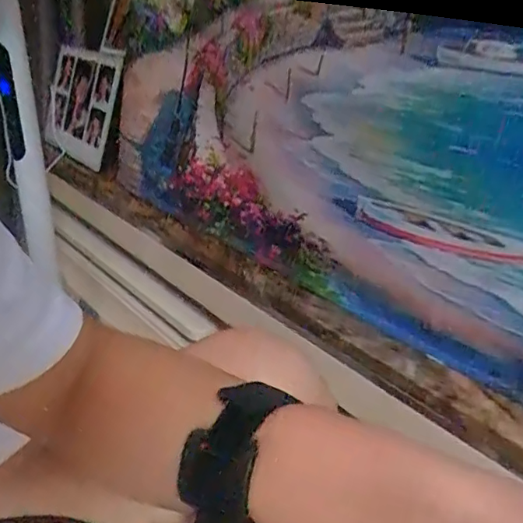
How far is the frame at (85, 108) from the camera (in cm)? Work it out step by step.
Endpoints: (106, 48), (80, 163)
True span ≈ 19.5 cm
Span in the image = sqrt((106 - 80)^2 + (163 - 48)^2) = 118 px
Focal length ≈ 550 px
Depth = focal length * true span / span in the image = 550 * 19.5 / 118 = 90.9 cm
